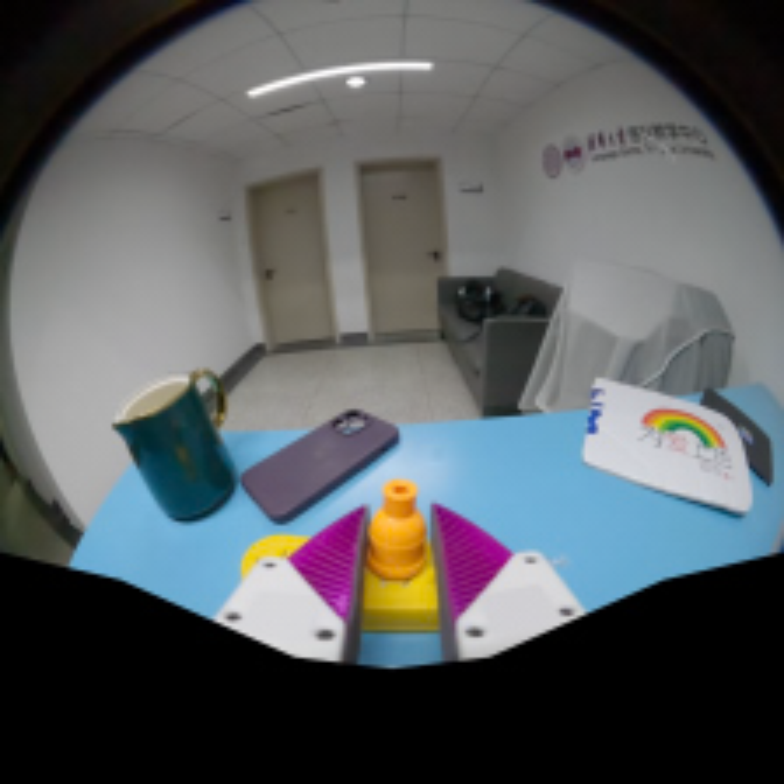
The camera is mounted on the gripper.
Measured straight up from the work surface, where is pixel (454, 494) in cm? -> 0.0 centimetres.
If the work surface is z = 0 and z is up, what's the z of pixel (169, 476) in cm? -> 5.7 centimetres.
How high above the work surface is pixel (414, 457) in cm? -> 0.0 centimetres.
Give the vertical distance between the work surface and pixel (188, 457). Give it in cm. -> 6.5 centimetres.
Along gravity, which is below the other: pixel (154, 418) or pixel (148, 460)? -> Pixel (148, 460).
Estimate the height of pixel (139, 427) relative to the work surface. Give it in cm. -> 10.7 centimetres.
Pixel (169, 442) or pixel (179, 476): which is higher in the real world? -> Pixel (169, 442).
